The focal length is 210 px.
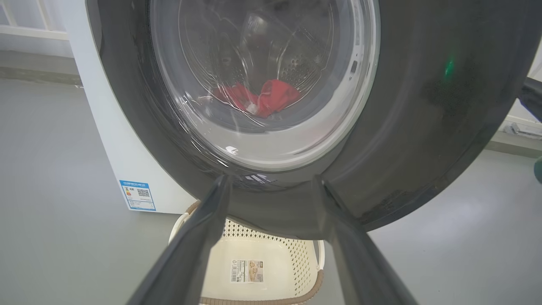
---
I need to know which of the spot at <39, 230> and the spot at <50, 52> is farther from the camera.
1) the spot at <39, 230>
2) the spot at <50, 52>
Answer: 2)
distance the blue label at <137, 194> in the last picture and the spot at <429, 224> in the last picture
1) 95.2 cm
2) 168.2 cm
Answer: 1)
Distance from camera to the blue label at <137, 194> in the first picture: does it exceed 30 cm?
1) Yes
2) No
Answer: 1)
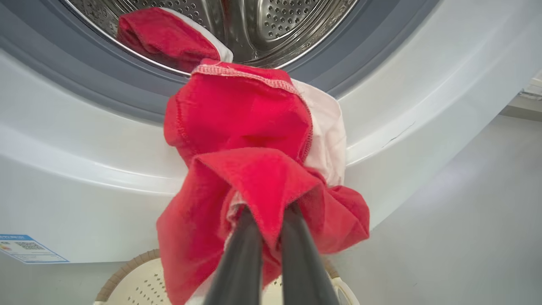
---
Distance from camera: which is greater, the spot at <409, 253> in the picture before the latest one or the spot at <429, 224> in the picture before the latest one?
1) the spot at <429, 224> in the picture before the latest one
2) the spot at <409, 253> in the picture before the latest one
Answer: 1)
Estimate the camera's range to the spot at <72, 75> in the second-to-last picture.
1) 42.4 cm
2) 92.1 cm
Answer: 2)
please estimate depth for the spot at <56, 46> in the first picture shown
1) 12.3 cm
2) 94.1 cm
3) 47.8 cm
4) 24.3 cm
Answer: 2)
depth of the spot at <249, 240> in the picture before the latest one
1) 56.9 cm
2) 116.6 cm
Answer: 1)
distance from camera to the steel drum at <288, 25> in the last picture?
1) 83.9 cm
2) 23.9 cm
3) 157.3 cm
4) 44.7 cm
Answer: 4)
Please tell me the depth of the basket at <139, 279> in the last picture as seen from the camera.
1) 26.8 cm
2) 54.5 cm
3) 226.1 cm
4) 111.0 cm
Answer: 1)
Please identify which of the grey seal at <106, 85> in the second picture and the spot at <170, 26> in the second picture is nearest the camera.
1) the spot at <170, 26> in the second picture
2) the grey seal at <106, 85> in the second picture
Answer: 2)
